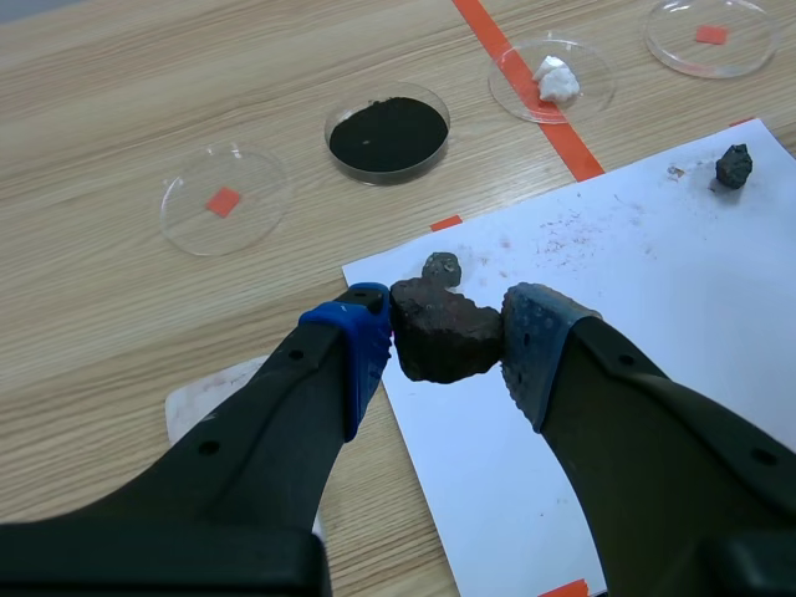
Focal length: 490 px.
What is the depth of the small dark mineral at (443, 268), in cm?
29.1
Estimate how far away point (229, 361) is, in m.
0.281
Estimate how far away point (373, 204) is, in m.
0.324
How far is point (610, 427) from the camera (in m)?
0.098
